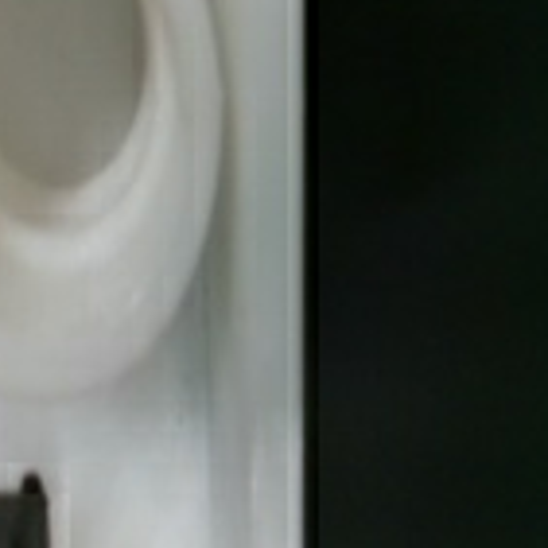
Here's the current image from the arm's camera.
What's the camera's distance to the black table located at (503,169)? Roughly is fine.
About 4 inches

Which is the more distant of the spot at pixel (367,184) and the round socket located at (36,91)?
The spot at pixel (367,184)

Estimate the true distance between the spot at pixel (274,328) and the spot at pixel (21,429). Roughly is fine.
About 2 inches

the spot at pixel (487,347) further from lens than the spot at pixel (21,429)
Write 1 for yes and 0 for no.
1

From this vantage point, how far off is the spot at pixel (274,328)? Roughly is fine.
About 3 inches

